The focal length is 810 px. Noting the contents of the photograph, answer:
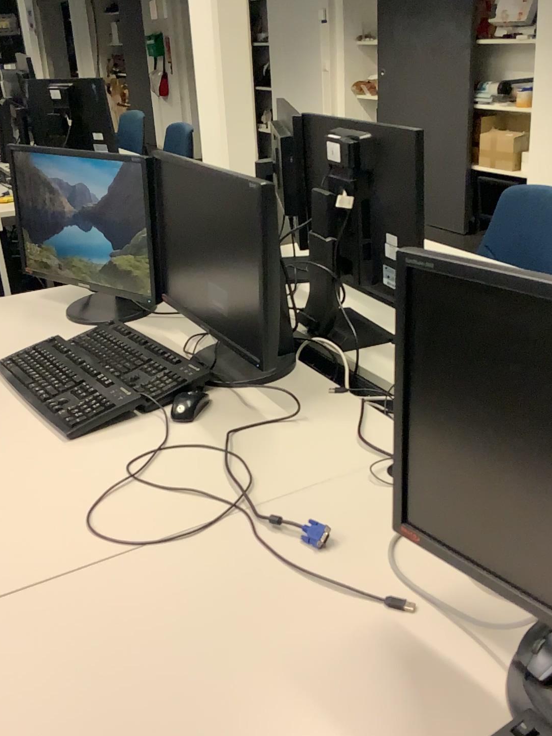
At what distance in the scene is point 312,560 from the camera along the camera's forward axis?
116 centimetres

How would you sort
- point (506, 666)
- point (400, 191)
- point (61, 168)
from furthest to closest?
point (61, 168), point (400, 191), point (506, 666)

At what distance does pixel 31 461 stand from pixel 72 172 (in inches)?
37.6

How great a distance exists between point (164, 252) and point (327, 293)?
16.6 inches

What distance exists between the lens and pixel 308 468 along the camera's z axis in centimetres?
138

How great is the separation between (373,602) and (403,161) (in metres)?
0.92

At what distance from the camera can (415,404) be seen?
94 centimetres

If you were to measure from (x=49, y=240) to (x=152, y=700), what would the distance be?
1567 millimetres

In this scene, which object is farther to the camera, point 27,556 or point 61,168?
point 61,168

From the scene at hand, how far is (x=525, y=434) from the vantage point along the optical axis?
2.69 feet

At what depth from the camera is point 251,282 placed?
5.09 feet

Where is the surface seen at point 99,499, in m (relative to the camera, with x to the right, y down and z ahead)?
(-0.29, 0.21, 1.34)

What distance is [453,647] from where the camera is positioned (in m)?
0.99

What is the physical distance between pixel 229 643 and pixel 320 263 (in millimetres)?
1132

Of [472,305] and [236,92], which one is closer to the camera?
[472,305]

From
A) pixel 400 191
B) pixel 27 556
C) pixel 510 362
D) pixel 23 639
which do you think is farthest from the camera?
pixel 400 191

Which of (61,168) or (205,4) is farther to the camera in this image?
(205,4)

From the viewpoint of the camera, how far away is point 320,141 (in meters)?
1.90

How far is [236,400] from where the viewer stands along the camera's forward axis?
1646 millimetres

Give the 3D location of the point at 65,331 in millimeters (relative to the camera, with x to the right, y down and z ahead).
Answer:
(-525, -90, 2014)

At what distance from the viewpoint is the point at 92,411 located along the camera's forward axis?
62.9 inches

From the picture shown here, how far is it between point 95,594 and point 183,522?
195 mm

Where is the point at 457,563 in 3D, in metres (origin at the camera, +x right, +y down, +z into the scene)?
(0.25, 0.27, 1.11)
